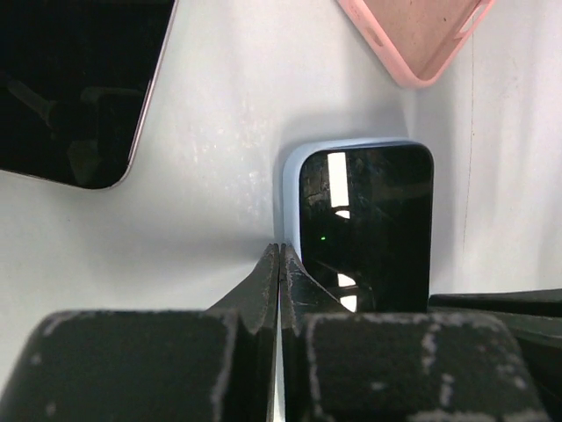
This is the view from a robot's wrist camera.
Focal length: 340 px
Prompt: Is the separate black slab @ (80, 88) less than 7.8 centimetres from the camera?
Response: No

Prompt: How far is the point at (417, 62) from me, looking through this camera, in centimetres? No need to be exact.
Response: 17 centimetres

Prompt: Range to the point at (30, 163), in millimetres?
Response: 101 millimetres

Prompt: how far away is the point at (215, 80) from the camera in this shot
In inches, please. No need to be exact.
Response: 5 inches

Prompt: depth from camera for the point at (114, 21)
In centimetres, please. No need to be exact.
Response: 10 centimetres

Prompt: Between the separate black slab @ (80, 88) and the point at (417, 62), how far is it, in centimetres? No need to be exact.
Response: 15 centimetres

